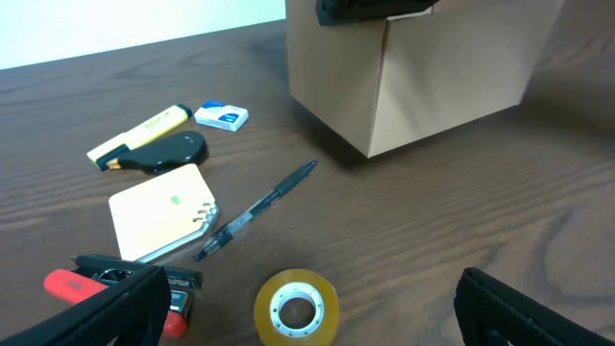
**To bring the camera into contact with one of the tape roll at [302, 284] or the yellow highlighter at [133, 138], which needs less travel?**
The tape roll.

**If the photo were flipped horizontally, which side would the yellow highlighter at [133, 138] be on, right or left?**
Right.

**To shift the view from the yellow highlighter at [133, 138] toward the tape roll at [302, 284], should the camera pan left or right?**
Right.

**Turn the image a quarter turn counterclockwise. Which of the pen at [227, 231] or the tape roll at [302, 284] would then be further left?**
The pen.

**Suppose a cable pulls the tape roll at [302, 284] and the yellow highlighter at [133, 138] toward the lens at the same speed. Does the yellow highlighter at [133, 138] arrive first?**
No.

